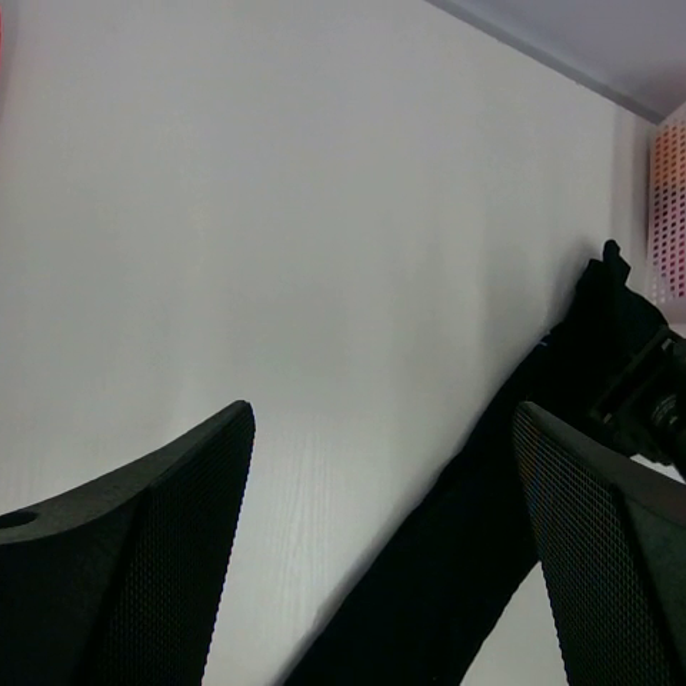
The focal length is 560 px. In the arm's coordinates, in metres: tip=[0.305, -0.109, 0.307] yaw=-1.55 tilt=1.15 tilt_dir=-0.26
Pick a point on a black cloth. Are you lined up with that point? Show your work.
Black cloth: at (413, 622)
Where the gripper would land if lowered straight down: (167, 439)
Offset right in the image ≈ 0.202 m
Offset up in the image ≈ -0.149 m
Image right, in the arm's axes = (cos(yaw), sin(yaw)) = (cos(-1.55), sin(-1.55)) = (0.021, -1.000)
Image up, in the arm's axes = (-sin(yaw), cos(yaw)) = (1.000, 0.021)
Move = offset right × image right + offset up × image up = 0.202 × (0.021, -1.000) + (-0.149) × (1.000, 0.021) = (-0.145, -0.205) m
Target = tip + move = (0.305, -0.109) + (-0.145, -0.205) = (0.160, -0.314) m
Length of the move = √((-0.145)² + (-0.205)²) = 0.251 m
Lined up (within 0.02 m)? 0.251 ≥ 0.02, so no
